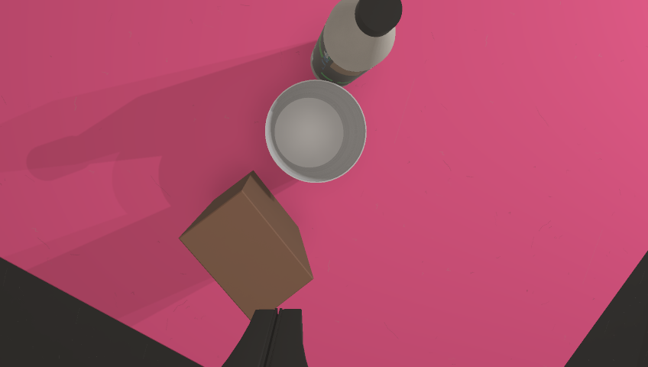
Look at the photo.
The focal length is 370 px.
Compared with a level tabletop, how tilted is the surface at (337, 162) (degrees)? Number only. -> 79
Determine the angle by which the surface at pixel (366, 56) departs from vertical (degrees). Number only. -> 24
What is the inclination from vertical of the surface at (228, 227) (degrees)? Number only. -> 90
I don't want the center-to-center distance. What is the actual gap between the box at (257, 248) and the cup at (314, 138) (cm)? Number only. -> 2.8
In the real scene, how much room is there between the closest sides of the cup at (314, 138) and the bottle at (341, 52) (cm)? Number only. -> 0.8
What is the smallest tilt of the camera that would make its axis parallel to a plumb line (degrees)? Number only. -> 11
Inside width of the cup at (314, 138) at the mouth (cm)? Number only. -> 9.7
